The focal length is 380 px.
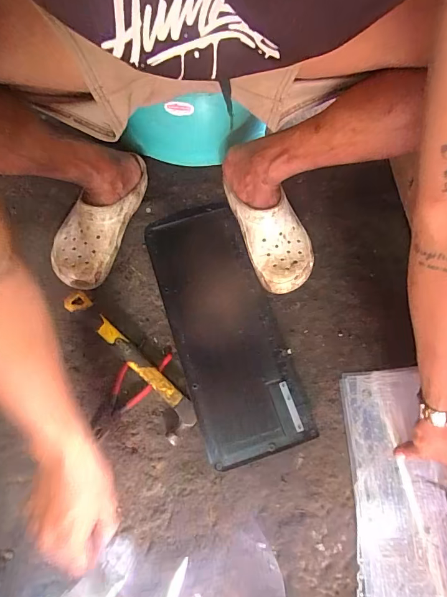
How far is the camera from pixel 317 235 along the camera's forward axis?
0.691 m

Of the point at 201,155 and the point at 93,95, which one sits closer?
the point at 93,95

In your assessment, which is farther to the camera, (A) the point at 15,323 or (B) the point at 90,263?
(B) the point at 90,263

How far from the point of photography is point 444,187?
29.9 cm

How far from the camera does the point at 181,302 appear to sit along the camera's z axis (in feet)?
2.085

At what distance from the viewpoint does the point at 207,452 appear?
54.2 cm

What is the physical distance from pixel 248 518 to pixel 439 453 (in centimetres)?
27.1

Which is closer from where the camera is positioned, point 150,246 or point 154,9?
point 154,9

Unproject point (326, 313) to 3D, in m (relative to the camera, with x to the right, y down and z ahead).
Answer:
(0.177, 0.026, 0.644)

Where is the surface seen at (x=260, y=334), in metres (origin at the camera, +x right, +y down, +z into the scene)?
(0.061, 0.060, 0.619)

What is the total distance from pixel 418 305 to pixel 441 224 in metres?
0.105

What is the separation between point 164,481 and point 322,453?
0.240 m

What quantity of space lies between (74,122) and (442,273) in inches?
18.24

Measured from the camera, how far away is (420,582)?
19.61 inches

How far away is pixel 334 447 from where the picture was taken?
56.5cm

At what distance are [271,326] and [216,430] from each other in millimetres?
188

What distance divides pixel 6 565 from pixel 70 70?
63.6 centimetres

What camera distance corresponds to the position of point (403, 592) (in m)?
0.497

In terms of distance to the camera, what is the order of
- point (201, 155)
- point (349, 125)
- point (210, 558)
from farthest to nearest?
point (201, 155) > point (210, 558) > point (349, 125)

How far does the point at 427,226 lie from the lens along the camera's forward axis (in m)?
0.349

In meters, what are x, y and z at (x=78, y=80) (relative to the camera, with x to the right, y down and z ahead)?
(-0.170, -0.255, 0.440)

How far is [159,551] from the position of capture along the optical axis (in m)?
0.523

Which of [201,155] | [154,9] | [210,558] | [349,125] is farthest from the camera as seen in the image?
[201,155]
